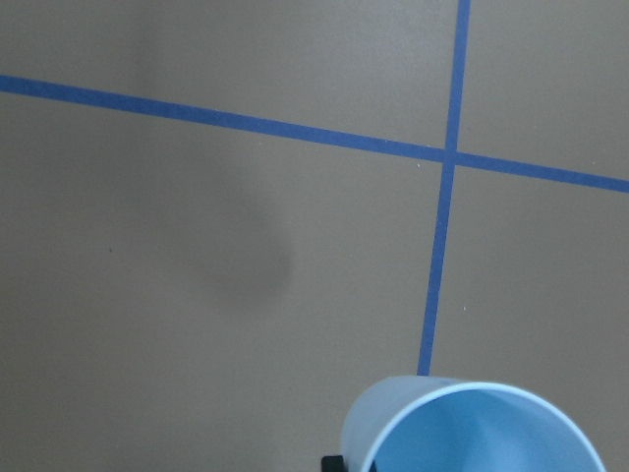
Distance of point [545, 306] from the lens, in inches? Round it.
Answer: Approx. 15in
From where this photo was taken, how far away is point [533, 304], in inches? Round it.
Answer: Approx. 14in
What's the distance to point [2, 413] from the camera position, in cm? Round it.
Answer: Approx. 28cm
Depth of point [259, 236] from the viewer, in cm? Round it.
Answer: Approx. 31cm
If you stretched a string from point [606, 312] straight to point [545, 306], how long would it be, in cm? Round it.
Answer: Approx. 6cm
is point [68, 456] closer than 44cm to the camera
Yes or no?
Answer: Yes
